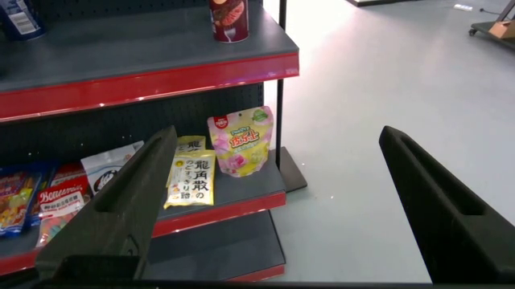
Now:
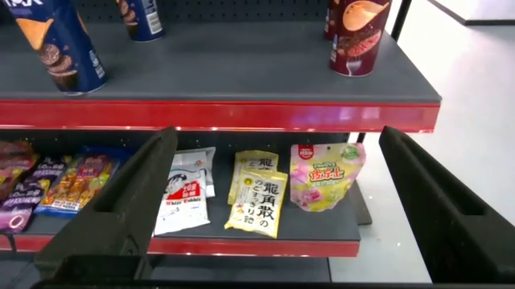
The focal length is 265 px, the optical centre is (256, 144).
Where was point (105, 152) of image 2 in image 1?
[22, 168]
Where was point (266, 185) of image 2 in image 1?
[197, 163]
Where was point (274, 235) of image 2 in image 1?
[211, 203]
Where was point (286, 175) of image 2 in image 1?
[213, 150]
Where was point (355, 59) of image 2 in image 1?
[229, 27]
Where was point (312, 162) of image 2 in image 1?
[229, 130]
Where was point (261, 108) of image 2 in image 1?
[157, 77]
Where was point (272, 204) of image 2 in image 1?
[204, 177]
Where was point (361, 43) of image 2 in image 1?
[230, 13]
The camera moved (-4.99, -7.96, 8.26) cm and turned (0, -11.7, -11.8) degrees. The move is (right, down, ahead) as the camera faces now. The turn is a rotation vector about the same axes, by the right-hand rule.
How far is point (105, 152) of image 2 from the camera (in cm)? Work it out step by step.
Same point in image 1: (22, 168)
Lens distortion: small
Corrected for the turn = (22, 168) rotated by (0, 11.7, 11.8) degrees = (104, 128)
Shift in y = 128 − 152 = -24 px
Pixels from centre = 128 − 144 = -16 px
Depth = (focal length × move down − pixels from centre × move ahead) / shift = (265 × (-7.96) − (-16) × 8.26) / (-24) = (-2109.4 − (-132.16)) / (-24) = -1977.24 / (-24) = 82.4 cm
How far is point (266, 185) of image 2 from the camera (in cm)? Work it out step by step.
Same point in image 1: (197, 163)
Lens distortion: small
Corrected for the turn = (197, 163) rotated by (0, 11.7, 11.8) degrees = (249, 156)
Shift in y = 156 − 185 = -29 px
Pixels from centre = 156 − 144 = 12 px
Depth = (focal length × move down − pixels from centre × move ahead) / shift = (265 × (-7.96) − 12 × 8.26) / (-29) = (-2109.4 − 99.12) / (-29) = -2208.52 / (-29) = 76.2 cm
